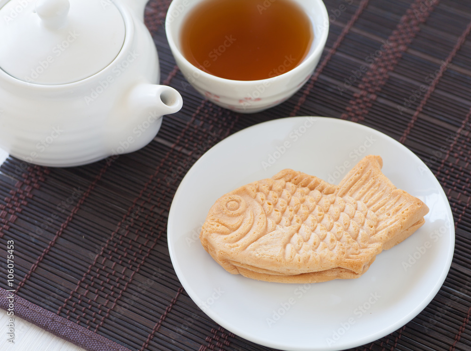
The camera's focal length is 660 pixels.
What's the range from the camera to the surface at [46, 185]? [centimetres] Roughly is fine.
About 43cm.
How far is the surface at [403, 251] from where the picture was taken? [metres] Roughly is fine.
About 0.39m.
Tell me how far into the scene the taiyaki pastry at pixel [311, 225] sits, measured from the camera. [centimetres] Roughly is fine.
About 38cm.
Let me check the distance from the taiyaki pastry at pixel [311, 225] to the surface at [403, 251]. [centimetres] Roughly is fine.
About 6cm.
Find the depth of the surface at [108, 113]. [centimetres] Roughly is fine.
About 37cm.
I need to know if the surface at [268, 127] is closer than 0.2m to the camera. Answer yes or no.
No.
